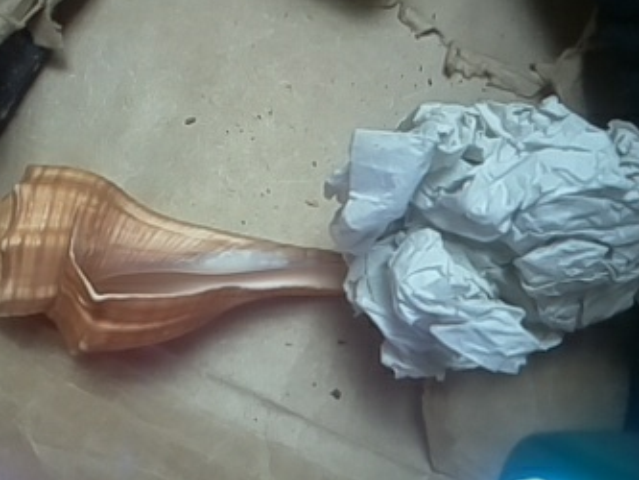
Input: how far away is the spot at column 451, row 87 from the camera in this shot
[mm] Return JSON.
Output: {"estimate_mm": 132}
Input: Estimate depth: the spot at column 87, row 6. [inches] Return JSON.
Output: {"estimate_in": 4.6}
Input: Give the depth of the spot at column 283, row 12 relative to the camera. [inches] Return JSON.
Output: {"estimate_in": 5.0}
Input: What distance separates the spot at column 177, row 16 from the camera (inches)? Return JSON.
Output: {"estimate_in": 4.8}
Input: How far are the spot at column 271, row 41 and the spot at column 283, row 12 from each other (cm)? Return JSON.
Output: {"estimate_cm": 0.7}
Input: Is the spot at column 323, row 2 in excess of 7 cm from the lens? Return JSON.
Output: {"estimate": true}
